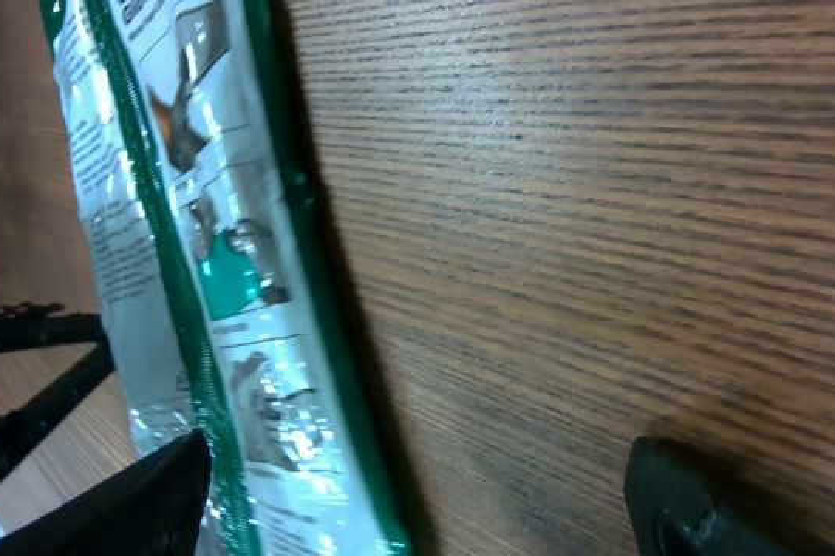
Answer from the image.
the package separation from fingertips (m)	0.085
